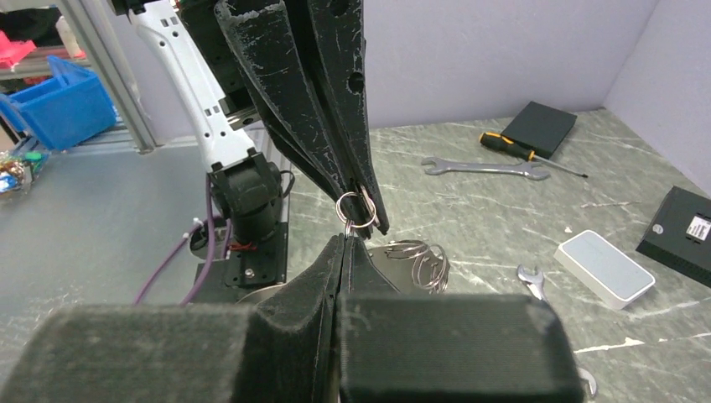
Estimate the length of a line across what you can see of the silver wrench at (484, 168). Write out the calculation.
Real span ~ 20.1 cm
Edges: (434, 166), (546, 171)
Span in the image = sqrt((546 - 434)**2 + (171 - 166)**2) = 112 px
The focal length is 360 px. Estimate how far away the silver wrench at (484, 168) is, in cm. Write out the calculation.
Distance = focal length * real span / span in the image = 360 * 20.1 / 112 = 64.6 cm
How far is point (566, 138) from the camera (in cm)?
73.1
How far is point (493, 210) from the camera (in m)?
0.60
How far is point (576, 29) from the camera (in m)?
0.71
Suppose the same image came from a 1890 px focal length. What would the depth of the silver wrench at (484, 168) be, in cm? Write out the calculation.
Distance = focal length * real span / span in the image = 1890 * 20.1 / 112 = 339.2 cm
